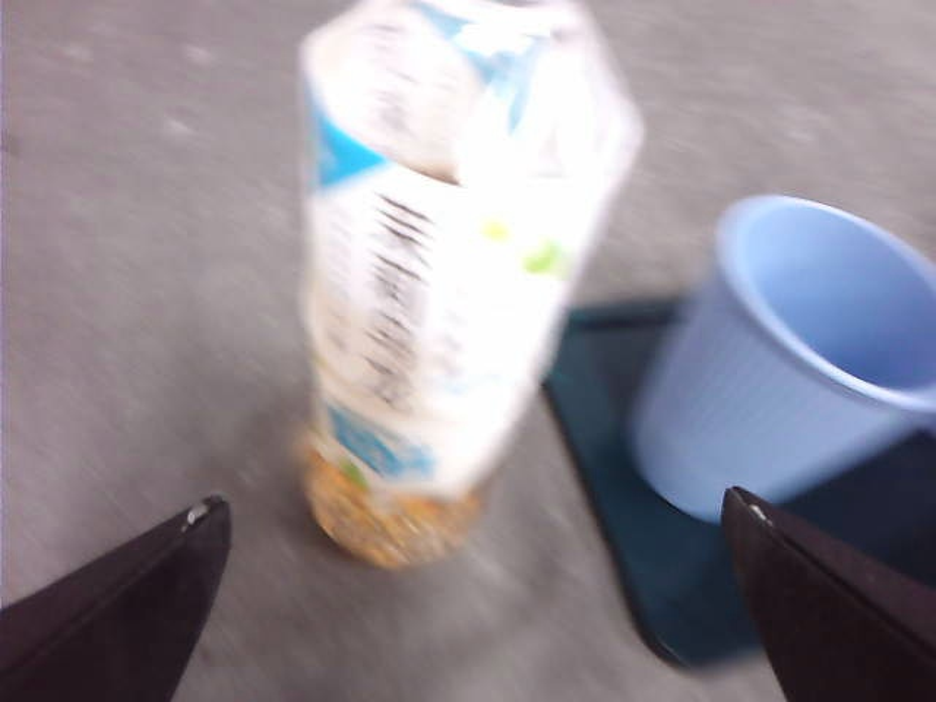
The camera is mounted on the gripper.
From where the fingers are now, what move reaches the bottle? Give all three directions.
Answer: 0.2 cm to the left, 6.8 cm up and 1.1 cm forward, gripper frame.
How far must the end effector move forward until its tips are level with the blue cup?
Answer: It's 7.1 cm.
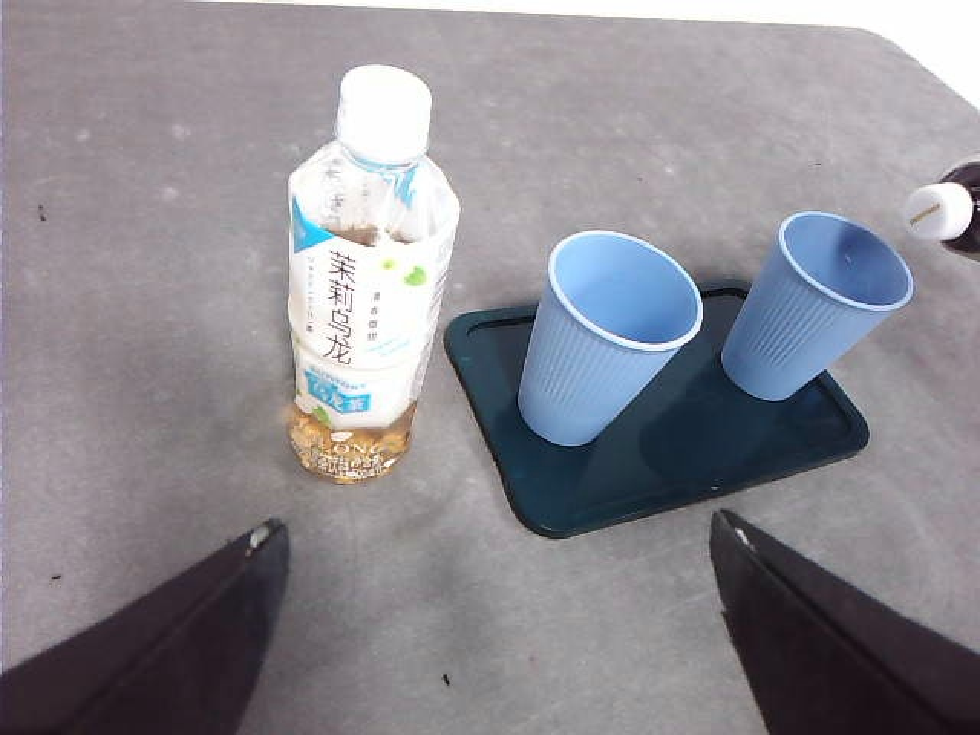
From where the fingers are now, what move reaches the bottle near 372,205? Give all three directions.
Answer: 4.5 cm to the left, 4.0 cm up and 13.9 cm forward, gripper frame.
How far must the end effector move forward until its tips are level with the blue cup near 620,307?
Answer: It's 28.0 cm.
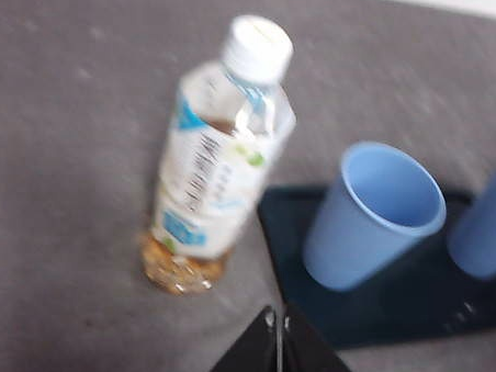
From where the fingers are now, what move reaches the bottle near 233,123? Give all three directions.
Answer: 2.4 cm to the left, 2.0 cm up and 14.5 cm forward, gripper frame.
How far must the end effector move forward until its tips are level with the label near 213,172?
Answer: It's 15.1 cm.
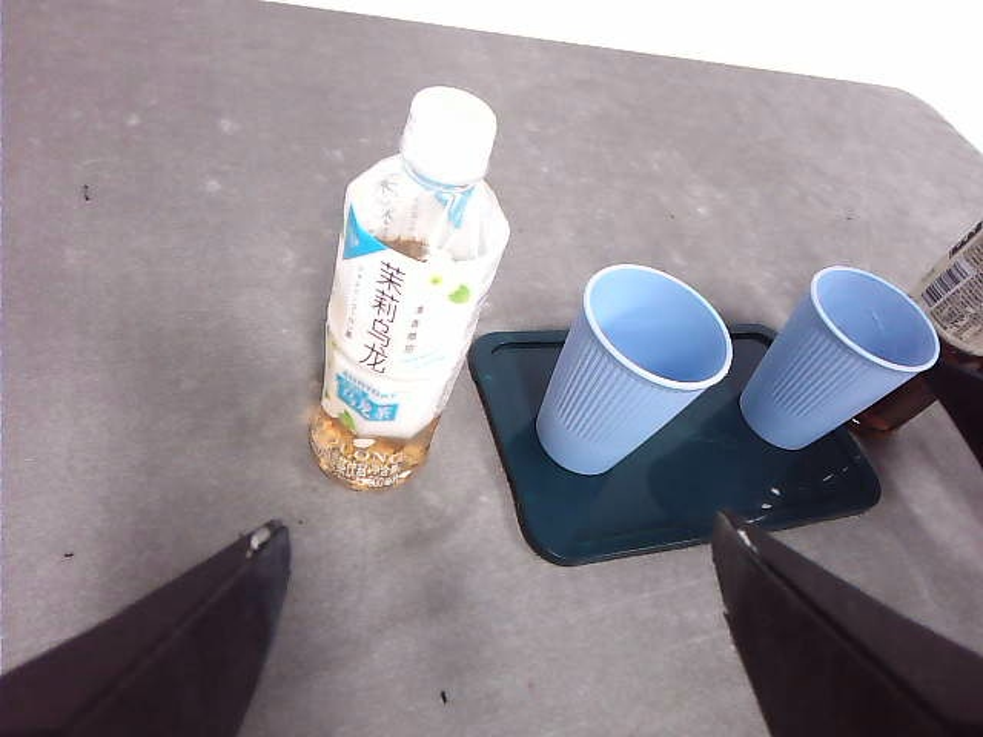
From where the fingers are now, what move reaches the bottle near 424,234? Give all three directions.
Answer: 2.9 cm to the left, 3.0 cm up and 14.2 cm forward, gripper frame.
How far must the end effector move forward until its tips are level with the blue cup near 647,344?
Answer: It's 27.9 cm.
